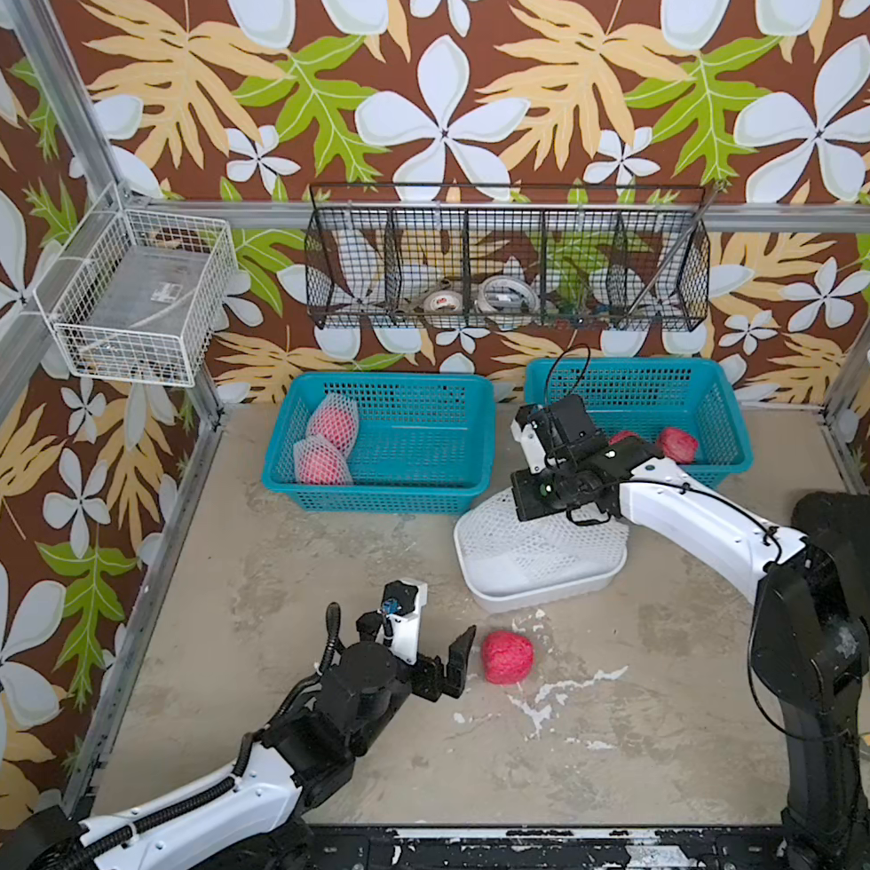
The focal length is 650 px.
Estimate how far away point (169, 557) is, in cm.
108.1
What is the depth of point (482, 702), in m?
0.89
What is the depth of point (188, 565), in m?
1.03
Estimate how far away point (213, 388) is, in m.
1.23
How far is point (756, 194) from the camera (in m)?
0.94
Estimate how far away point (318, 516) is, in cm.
107.4
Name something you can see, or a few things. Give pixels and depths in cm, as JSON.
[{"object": "tape roll in wire basket", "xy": [438, 302], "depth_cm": 98.0}, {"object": "silver object in wire basket", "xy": [508, 296], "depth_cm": 98.7}]
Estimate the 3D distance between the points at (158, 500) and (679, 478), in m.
0.87
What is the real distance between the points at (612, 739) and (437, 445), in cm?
57.2
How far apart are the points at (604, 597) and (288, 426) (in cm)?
58.0
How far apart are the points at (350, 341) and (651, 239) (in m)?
0.54
